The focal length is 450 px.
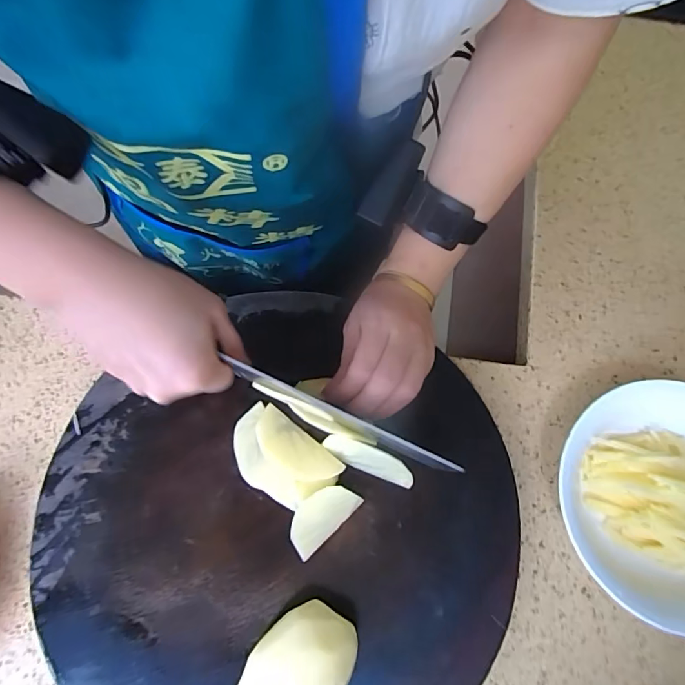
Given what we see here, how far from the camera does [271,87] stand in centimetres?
21.9

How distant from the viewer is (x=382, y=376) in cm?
30.3

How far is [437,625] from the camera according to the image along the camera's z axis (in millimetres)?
327

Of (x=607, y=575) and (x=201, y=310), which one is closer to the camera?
(x=201, y=310)

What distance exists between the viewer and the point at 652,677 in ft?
1.144

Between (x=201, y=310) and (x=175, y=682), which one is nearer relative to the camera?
(x=201, y=310)

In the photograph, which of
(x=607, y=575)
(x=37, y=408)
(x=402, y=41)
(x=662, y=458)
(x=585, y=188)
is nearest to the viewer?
(x=402, y=41)

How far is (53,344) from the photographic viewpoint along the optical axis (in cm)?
44.5

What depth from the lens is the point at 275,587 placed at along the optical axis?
33.9cm

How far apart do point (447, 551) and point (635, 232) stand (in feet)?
1.257

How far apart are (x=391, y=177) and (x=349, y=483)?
242 millimetres

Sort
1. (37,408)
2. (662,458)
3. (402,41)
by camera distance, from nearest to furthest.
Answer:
(402,41) < (662,458) < (37,408)

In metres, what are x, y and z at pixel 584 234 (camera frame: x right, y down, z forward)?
(0.259, -0.115, 0.468)

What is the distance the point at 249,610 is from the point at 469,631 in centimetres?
16.3

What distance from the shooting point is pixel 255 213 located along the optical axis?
34.3 cm

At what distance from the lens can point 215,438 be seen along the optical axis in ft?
1.213

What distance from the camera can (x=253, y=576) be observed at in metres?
0.341

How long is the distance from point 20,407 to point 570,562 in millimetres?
510

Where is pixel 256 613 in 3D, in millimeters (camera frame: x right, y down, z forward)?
(-63, 201, 335)

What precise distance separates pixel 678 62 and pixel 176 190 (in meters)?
0.641

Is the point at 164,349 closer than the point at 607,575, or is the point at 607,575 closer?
the point at 164,349

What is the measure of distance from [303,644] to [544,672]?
0.693ft

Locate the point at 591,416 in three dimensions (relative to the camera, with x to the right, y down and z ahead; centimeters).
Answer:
(21.0, 6.3, 36.7)
